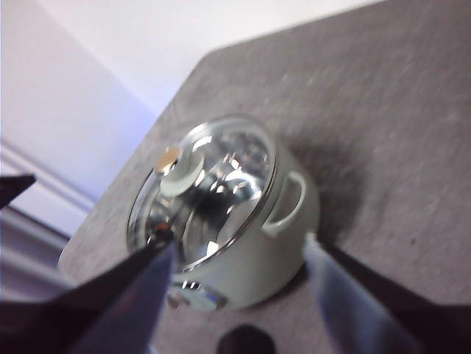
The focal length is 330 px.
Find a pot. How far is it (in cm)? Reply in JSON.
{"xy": [234, 198], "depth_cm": 52.4}
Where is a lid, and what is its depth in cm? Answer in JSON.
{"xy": [204, 188], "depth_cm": 50.9}
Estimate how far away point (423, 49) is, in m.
0.533
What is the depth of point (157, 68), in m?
1.329
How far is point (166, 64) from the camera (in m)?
1.274
